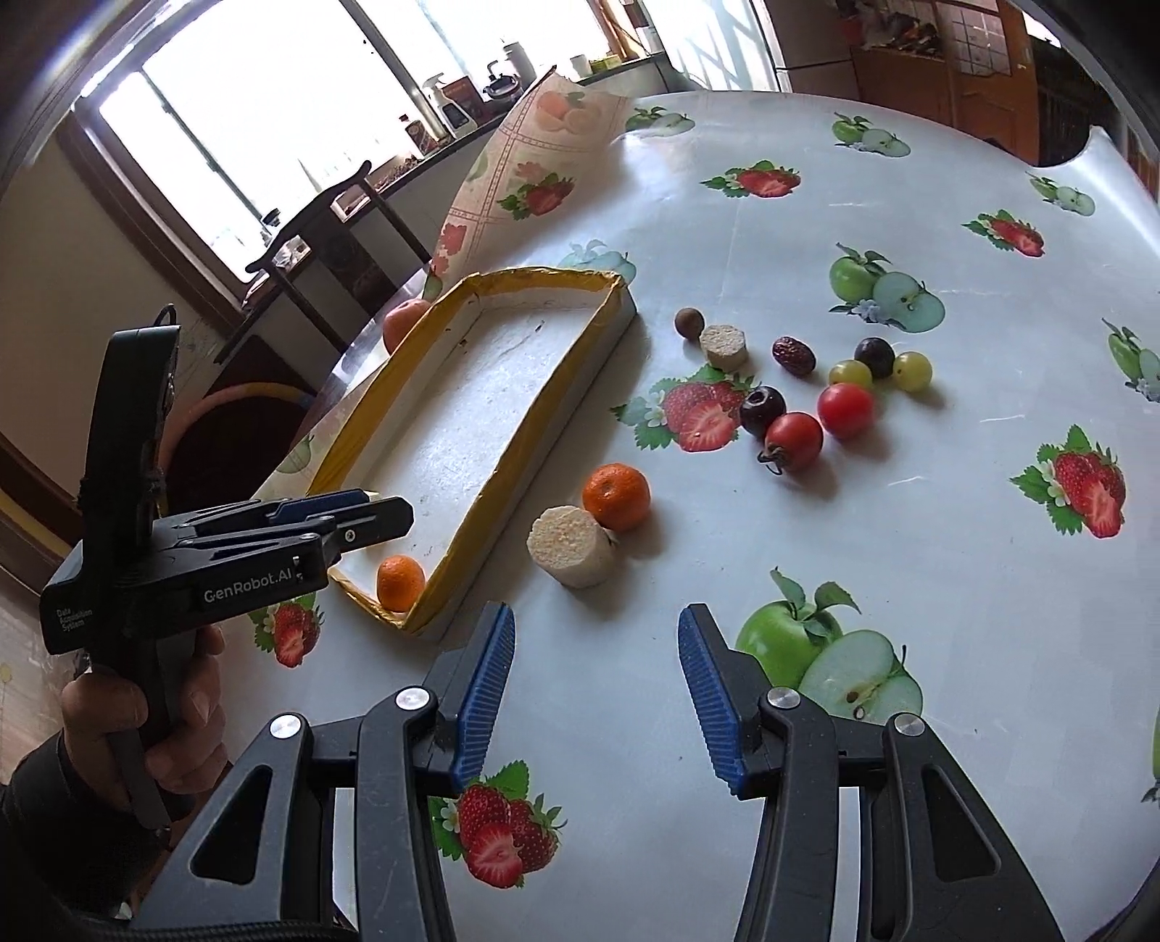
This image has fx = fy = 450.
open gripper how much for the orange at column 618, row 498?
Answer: 37 mm.
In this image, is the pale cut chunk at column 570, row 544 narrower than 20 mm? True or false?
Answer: False.
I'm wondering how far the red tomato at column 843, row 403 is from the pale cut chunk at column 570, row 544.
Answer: 161 mm.
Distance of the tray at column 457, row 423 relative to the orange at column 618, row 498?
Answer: 187 mm.
